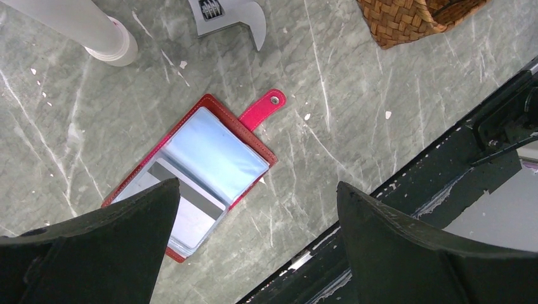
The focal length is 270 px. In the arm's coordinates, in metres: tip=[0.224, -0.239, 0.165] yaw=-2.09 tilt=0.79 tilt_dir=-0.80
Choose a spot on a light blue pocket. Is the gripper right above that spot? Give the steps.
Light blue pocket: pixel (206, 149)
Spot straight below the gripper: (227, 152)
Offset right in the image ≈ -0.022 m
Offset up in the image ≈ 0.004 m
Image right, in the arm's axes = (cos(yaw), sin(yaw)) = (cos(-2.09), sin(-2.09)) = (-0.496, -0.868)
Image up, in the arm's axes = (-sin(yaw), cos(yaw)) = (0.868, -0.496)
Move = offset right × image right + offset up × image up = -0.022 × (-0.496, -0.868) + 0.004 × (0.868, -0.496) = (0.014, 0.017) m
New position = tip + move = (0.224, -0.239) + (0.014, 0.017) = (0.238, -0.222) m
Length of the move = √(0.014² + 0.017²) = 0.022 m
Lined up (within 0.02 m)? 0.022 ≥ 0.02, so no
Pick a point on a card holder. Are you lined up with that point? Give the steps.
Card holder: pixel (234, 153)
Spot straight below the gripper: (227, 152)
Offset right in the image ≈ 0.007 m
Offset up in the image ≈ -0.002 m
Image right, in the arm's axes = (cos(yaw), sin(yaw)) = (cos(-2.09), sin(-2.09)) = (-0.496, -0.868)
Image up, in the arm's axes = (-sin(yaw), cos(yaw)) = (0.868, -0.496)
Move = offset right × image right + offset up × image up = 0.007 × (-0.496, -0.868) + (-0.002) × (0.868, -0.496) = (-0.005, -0.005) m
New position = tip + move = (0.224, -0.239) + (-0.005, -0.005) = (0.219, -0.244) m
Length of the move = √((-0.005)² + (-0.005)²) = 0.007 m
Lined up (within 0.02 m)? 0.007 < 0.02, so yes
